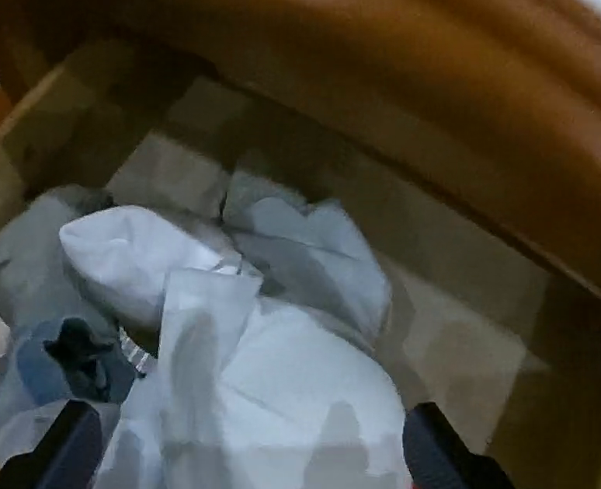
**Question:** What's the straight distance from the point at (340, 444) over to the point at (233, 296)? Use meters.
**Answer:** Estimated: 0.063 m.

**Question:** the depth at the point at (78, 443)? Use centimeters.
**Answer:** Roughly 8.8 cm.

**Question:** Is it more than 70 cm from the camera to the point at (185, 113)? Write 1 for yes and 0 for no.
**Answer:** 0

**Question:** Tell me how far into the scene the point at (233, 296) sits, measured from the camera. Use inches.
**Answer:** 6.4 in.

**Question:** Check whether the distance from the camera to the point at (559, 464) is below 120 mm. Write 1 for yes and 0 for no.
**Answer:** 0

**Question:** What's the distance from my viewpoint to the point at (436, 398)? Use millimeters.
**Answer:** Maybe 256 mm.

